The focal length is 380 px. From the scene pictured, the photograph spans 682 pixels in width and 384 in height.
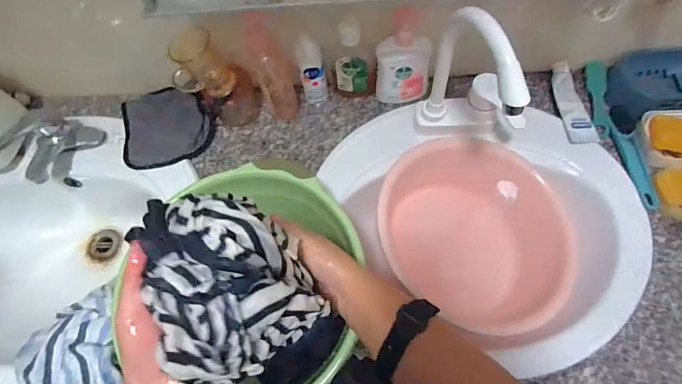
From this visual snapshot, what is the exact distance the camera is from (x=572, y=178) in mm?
628

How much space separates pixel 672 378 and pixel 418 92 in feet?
1.862

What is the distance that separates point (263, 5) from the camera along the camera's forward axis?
46.3cm

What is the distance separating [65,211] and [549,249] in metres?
0.872

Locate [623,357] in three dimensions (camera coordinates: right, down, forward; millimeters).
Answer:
(395, 231, 518)

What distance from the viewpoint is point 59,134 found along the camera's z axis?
27.19 inches

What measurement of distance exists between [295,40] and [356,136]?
189 millimetres

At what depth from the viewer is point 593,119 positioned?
0.672 m

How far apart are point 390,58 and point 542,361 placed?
0.514 m

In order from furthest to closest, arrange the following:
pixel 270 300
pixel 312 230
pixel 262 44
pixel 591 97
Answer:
1. pixel 591 97
2. pixel 262 44
3. pixel 312 230
4. pixel 270 300

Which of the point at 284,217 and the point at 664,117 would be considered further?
the point at 664,117

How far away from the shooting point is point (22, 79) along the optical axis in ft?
2.537

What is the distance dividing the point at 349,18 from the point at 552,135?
0.407 m

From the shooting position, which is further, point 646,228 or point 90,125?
point 90,125

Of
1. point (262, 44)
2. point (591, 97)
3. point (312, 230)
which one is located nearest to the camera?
point (312, 230)

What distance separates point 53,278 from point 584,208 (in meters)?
0.943

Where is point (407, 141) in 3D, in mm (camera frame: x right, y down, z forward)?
(123, -93, 696)

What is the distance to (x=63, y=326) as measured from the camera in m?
0.526

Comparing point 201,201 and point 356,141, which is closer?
point 201,201

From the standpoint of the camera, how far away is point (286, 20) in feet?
1.895

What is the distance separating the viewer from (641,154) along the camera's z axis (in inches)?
24.27

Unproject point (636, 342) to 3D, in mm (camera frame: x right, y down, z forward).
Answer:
(417, 211, 522)

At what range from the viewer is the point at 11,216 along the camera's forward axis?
70.2 centimetres
